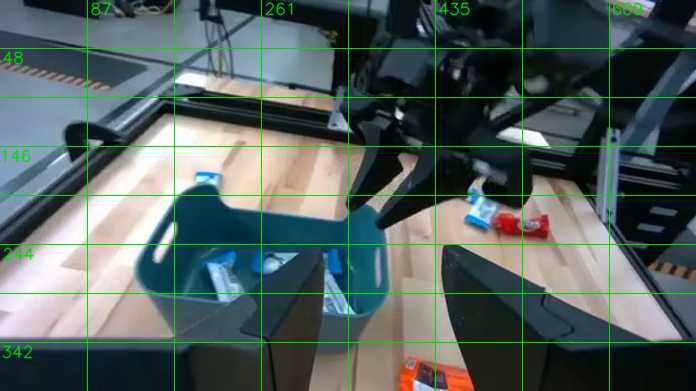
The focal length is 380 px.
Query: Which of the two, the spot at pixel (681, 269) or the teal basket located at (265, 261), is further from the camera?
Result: The farther one is the spot at pixel (681, 269).
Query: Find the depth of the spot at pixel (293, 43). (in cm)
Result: Around 369 cm.
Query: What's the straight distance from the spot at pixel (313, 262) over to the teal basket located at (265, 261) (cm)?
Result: Around 32 cm, point to point.
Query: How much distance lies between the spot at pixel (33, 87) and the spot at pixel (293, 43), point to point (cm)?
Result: About 214 cm.
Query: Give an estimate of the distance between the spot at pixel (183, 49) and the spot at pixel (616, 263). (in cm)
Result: It's about 341 cm.
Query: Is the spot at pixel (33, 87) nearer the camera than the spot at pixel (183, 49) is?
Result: yes
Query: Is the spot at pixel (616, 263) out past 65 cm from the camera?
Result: no
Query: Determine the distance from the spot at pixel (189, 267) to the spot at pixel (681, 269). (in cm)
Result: Roughly 231 cm.
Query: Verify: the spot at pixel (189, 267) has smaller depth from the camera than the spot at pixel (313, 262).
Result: no
